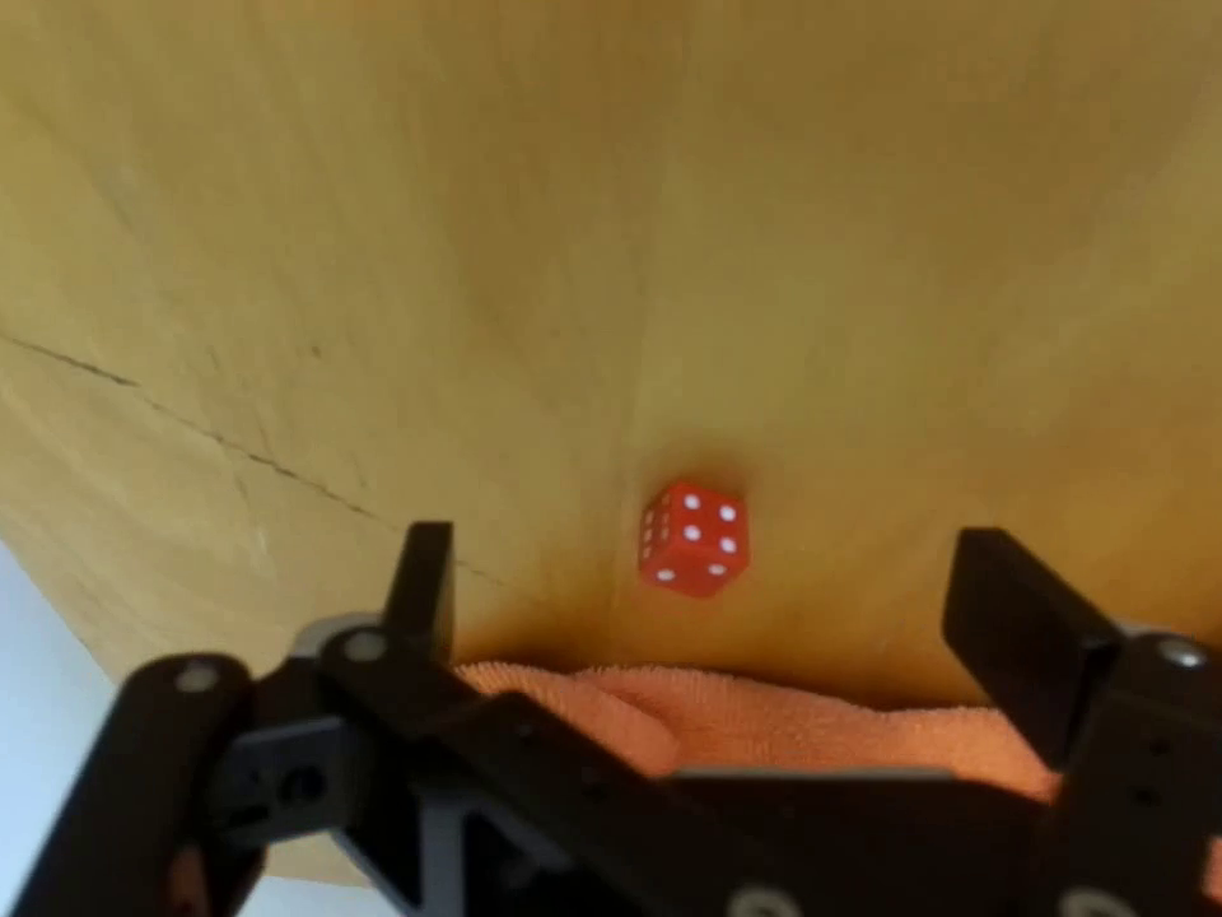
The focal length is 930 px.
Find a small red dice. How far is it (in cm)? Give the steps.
Pixel: (693, 541)
Edges: (641, 524), (747, 556)
Apparent size = sqrt((747 - 641)^2 + (556 - 524)^2) = 111 px
Physical size ≈ 2.1 cm
Depth = focal length * physical size / apparent size = 930 * 2.1 / 111 = 17.6 cm
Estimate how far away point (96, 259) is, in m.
0.15
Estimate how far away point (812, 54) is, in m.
0.11
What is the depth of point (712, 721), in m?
0.22
